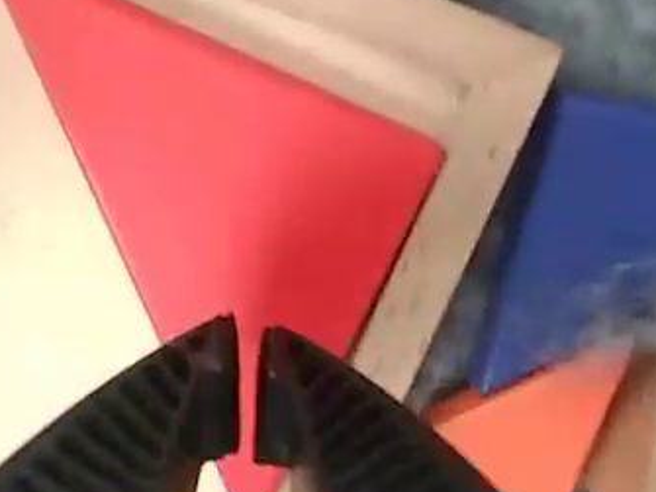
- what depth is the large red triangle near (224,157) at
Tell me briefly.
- Maybe 132 millimetres.
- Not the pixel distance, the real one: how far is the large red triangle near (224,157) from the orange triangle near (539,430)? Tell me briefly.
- Roughly 64 millimetres in a straight line.
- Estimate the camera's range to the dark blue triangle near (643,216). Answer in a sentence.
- It's about 128 millimetres away.
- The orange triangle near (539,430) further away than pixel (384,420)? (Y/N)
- Y
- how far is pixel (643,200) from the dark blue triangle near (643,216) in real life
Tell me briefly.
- Estimated: 2 millimetres.
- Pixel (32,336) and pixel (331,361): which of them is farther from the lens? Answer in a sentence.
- Pixel (32,336), it's more distant.
